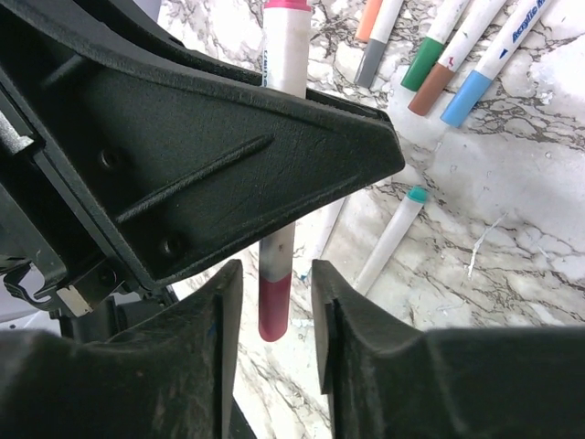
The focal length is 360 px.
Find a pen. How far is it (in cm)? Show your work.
Location: (523, 18)
Opposite edges: (485, 51), (504, 65)
Span in the image = sqrt((504 - 485)^2 + (65 - 51)^2) = 24 px
Physical span: about 1.2 cm
Depth = focal length * physical span / span in the image = 360 * 1.2 / 24 = 18.0 cm
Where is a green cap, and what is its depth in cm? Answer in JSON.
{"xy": [430, 52], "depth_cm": 21.5}
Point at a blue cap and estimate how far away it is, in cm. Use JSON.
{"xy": [476, 84], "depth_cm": 19.5}
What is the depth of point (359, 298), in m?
0.099
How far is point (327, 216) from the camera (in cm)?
28.7
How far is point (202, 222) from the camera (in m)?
0.108
